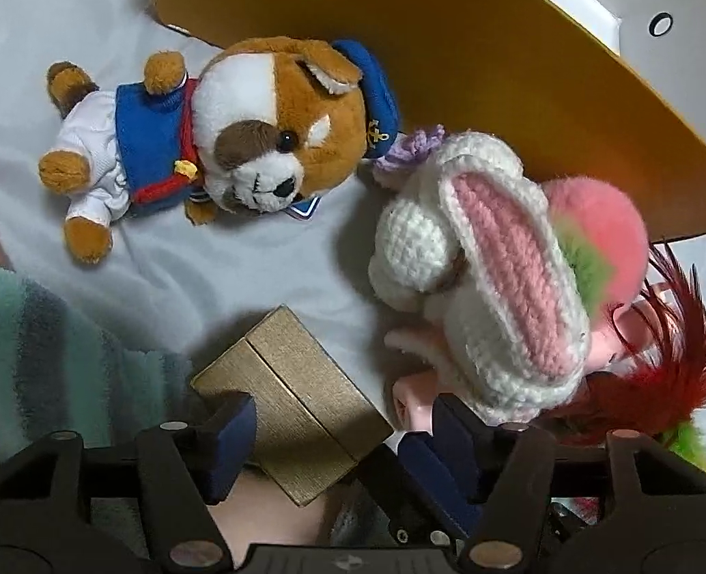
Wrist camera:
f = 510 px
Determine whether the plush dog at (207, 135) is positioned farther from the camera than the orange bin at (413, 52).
No
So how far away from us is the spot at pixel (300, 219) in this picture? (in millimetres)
Approximately 227 mm
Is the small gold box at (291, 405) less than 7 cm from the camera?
No
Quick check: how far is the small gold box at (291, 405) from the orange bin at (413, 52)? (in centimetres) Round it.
Approximately 14 cm
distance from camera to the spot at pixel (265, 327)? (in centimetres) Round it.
Approximately 17 cm
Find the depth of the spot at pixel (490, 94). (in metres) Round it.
Approximately 0.19 m
